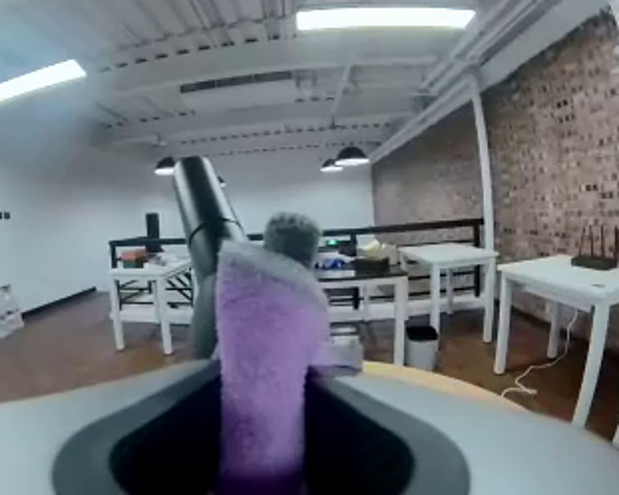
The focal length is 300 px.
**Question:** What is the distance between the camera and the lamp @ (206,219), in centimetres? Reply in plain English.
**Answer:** The lamp @ (206,219) has a depth from the camera of 21.6 cm.

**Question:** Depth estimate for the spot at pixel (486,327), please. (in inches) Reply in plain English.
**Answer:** The estimated depth of the spot at pixel (486,327) from the camera is 91.7 in.

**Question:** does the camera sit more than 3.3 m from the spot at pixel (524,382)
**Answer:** No.

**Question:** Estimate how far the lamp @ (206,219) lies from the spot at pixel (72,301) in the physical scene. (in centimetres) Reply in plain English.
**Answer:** In the real scene, the spot at pixel (72,301) and the lamp @ (206,219) are separated by 471.4 cm, point to point.

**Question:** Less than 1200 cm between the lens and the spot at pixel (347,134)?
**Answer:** Yes.

